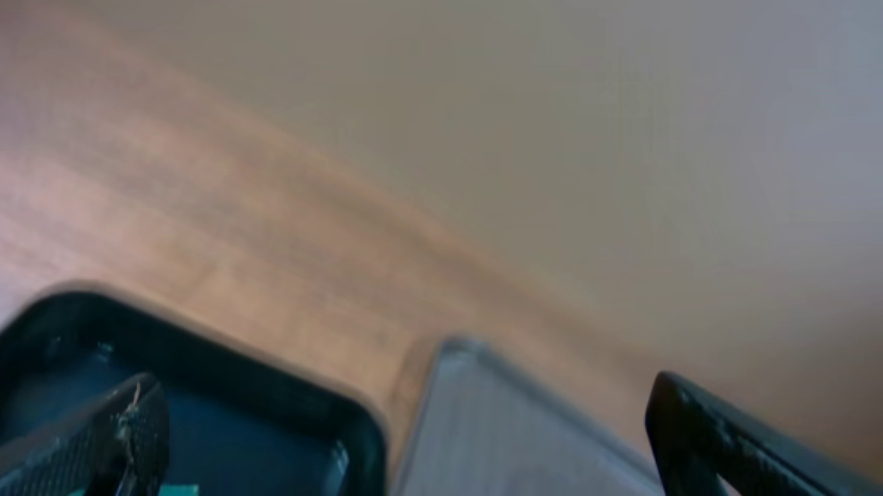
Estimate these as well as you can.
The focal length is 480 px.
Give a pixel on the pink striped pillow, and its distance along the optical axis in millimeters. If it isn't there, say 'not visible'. not visible
Find a small glossy black tray. Give the pixel, then the depth in millimeters. If it isn't there, say 'not visible'. (231, 413), 268 mm
